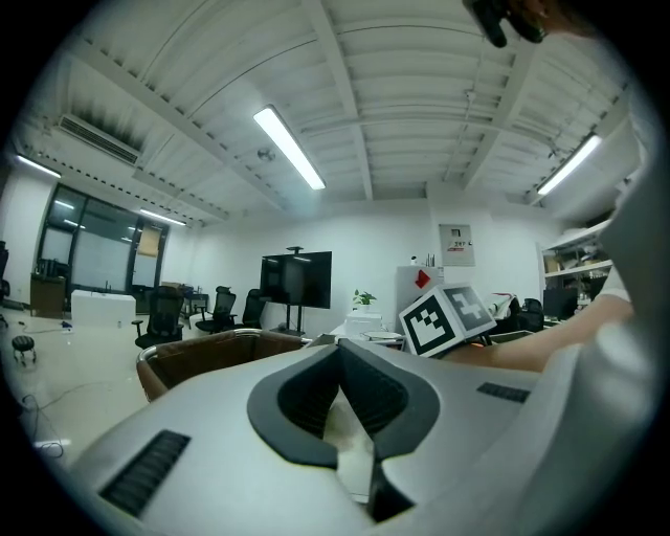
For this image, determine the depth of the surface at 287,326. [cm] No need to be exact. About 210 centimetres from the camera.
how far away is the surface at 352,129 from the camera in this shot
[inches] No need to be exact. Roughly 46 inches from the viewpoint.
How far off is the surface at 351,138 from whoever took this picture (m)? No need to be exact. It's roughly 1.48 metres from the lens.
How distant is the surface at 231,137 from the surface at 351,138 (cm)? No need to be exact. I get 139 centimetres.
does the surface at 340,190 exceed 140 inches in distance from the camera Nope.
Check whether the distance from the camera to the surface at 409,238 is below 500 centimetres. Yep.
